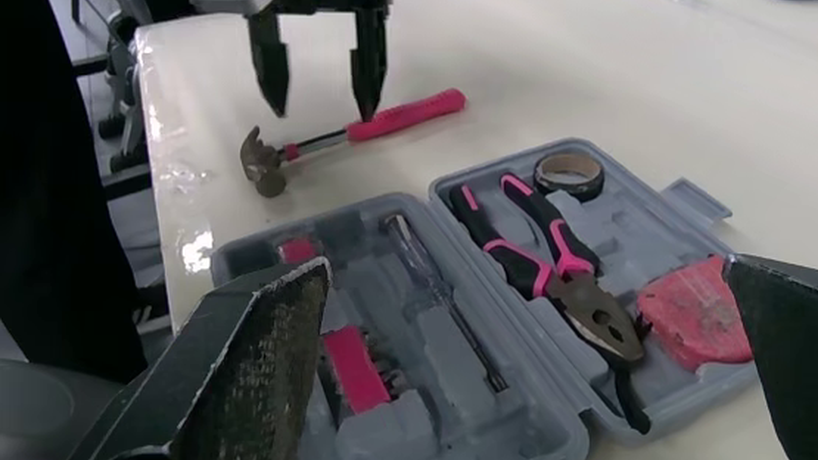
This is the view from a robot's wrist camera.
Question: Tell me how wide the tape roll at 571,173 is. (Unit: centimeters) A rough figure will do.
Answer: 4

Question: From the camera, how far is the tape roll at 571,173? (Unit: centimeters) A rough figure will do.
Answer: 36

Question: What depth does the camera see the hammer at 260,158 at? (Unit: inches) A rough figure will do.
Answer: 15

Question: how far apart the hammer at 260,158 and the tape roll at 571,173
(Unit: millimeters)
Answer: 207

